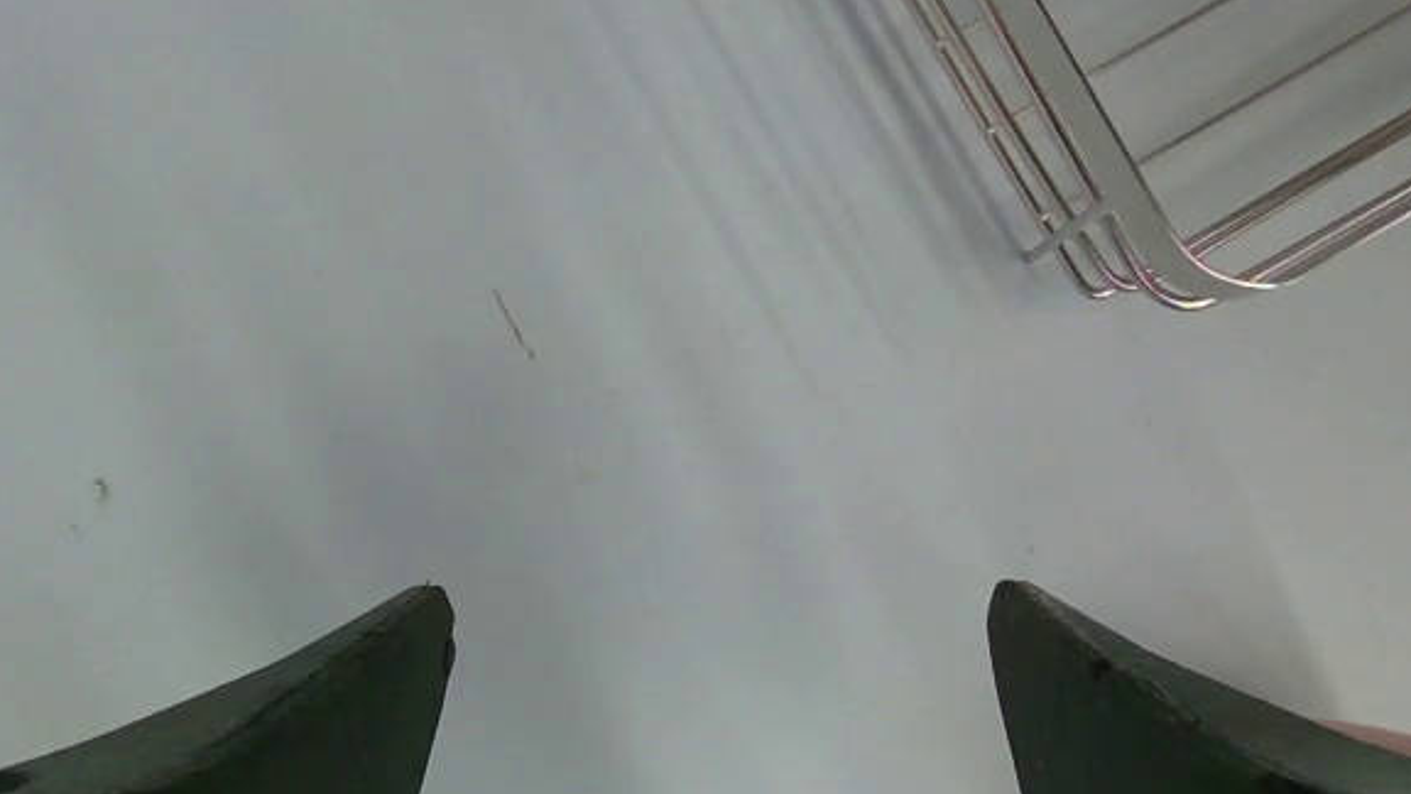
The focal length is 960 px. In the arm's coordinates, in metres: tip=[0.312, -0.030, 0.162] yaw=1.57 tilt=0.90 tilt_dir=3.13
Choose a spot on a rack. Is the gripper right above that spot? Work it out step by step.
Rack: at (1218, 91)
Where the gripper would land: (717, 559)
Error right in the picture ~ 0.162 m
Error up in the picture ~ 0.149 m
Picture right, in the arm's axes = (cos(yaw), sin(yaw)) = (cos(1.57), sin(1.57)) = (0.001, 1.000)
Picture up, in the arm's axes = (-sin(yaw), cos(yaw)) = (-1.000, 0.001)
Move = error right * picture right + error up * picture up = 0.162 * (0.001, 1.000) + 0.149 * (-1.000, 0.001) = (-0.149, 0.162) m
Goal = tip + move = (0.312, -0.030) + (-0.149, 0.162) = (0.163, 0.132) m
Distance to move = sqrt((-0.149)**2 + 0.162**2) = 0.220 m
Lined up (within 0.02 m)? 0.220 >= 0.02, so no
